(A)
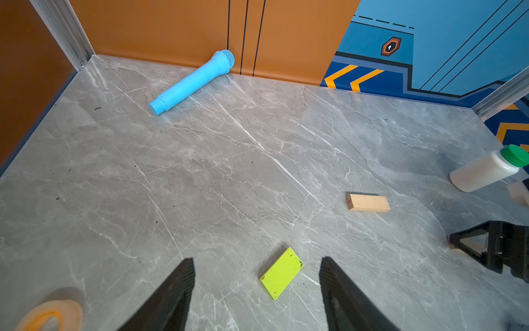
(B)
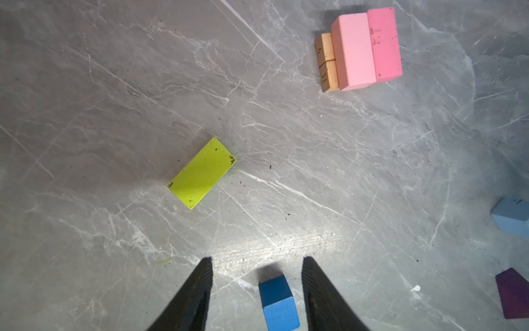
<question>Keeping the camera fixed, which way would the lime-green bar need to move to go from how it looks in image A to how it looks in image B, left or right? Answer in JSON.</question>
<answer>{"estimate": "left"}</answer>
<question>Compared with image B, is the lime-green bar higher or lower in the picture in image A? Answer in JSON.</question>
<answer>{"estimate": "lower"}</answer>
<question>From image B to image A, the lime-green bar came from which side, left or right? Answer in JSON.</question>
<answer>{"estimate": "left"}</answer>
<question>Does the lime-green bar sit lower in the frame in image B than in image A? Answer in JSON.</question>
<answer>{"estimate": "no"}</answer>
